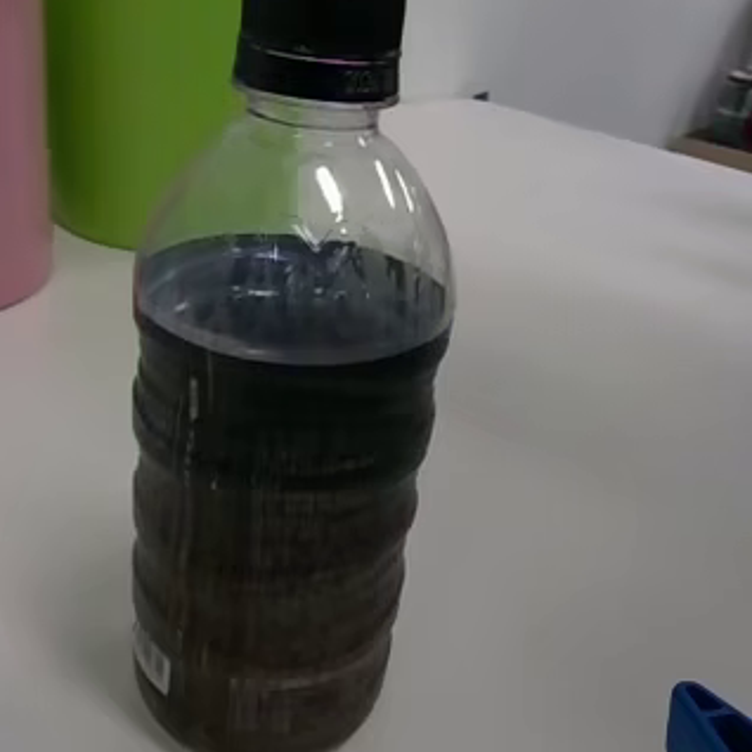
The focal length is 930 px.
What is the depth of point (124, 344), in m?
0.426
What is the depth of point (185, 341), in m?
0.181
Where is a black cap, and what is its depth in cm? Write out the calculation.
Position in the image: (299, 29)
Edges: (241, 22), (401, 38)
Size in the image = sqrt((401 - 241)^2 + (38 - 22)^2) = 161 px
True size: about 2.9 cm
Depth = focal length * true size / size in the image = 930 * 2.9 / 161 = 16.8 cm
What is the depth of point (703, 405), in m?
0.438
